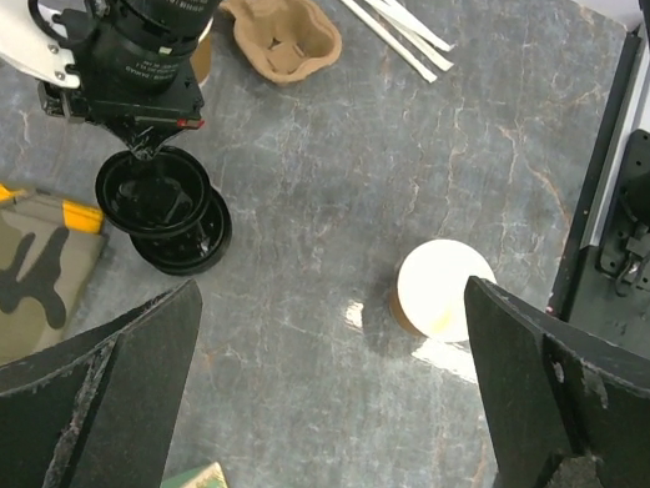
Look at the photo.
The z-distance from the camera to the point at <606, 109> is 60.7 cm.
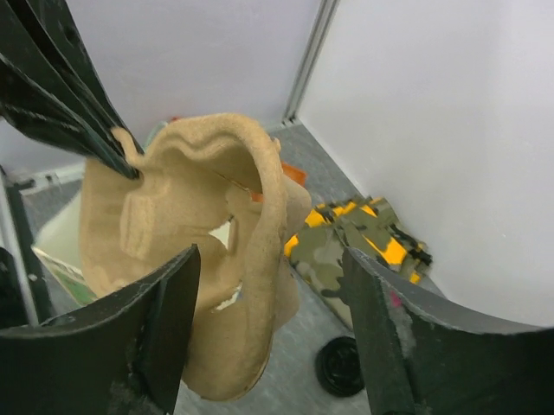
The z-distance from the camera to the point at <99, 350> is 6.5 cm.
